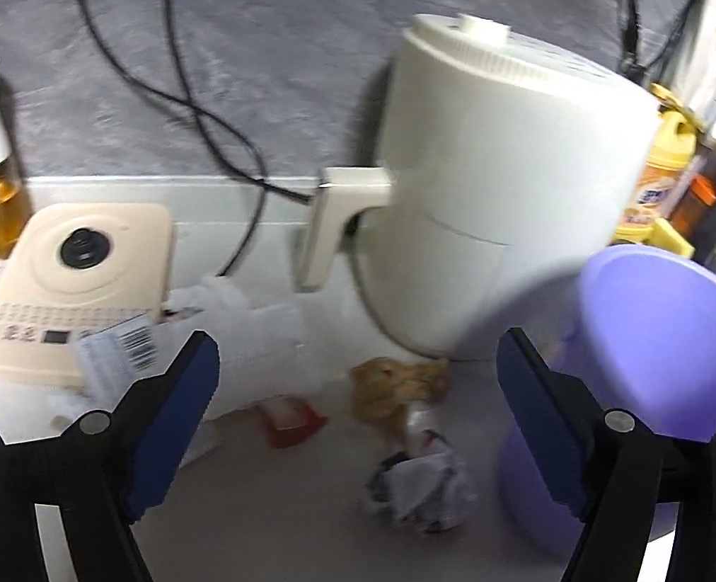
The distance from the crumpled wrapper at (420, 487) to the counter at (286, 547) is 94 mm.
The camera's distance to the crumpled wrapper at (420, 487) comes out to 239 mm.
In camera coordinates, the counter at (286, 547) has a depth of 241 mm.
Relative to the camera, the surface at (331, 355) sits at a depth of 366 mm.
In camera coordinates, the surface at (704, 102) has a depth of 424 mm.
